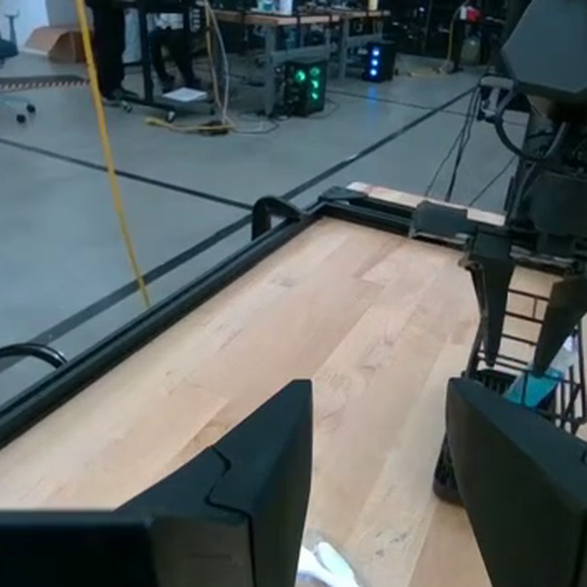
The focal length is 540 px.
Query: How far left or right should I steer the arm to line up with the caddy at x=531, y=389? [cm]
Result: 14.0 right
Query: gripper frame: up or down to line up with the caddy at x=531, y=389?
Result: down
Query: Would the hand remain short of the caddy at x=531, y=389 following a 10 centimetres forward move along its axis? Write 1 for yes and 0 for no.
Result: 1
